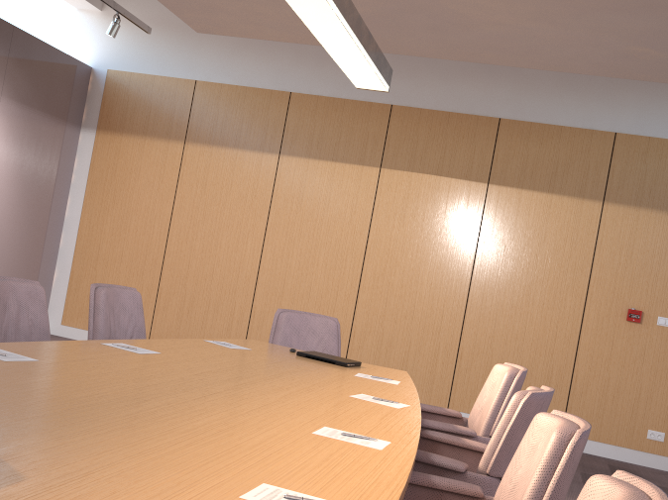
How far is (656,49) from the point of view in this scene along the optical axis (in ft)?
19.5

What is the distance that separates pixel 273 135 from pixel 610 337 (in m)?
3.91

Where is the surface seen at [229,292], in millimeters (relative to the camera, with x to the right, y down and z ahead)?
(-1108, 452, 9259)

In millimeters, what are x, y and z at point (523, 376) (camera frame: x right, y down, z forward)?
(958, 642, 4507)

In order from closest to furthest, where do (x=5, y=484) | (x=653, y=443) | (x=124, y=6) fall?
(x=5, y=484) → (x=653, y=443) → (x=124, y=6)

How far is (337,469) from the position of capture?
238 cm

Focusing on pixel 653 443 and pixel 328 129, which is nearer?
pixel 653 443

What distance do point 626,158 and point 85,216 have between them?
568 cm

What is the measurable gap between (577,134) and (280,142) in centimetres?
296

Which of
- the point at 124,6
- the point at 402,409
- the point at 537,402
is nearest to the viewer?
the point at 537,402

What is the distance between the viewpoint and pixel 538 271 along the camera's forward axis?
8595 mm

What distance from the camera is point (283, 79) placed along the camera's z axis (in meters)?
9.28

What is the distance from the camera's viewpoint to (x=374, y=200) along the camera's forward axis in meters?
8.98

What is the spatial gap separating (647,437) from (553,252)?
6.23 feet

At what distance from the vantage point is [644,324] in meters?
8.36

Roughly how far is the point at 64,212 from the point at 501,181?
15.6 ft

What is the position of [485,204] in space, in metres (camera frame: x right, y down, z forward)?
(1.48, -0.45, 8.75)

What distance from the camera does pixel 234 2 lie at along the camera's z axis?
6476 mm

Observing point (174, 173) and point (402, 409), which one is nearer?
point (402, 409)

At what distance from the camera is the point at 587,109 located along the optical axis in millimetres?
8594

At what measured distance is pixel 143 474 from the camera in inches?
77.0

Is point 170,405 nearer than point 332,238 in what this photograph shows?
Yes

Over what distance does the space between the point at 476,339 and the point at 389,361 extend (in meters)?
0.89
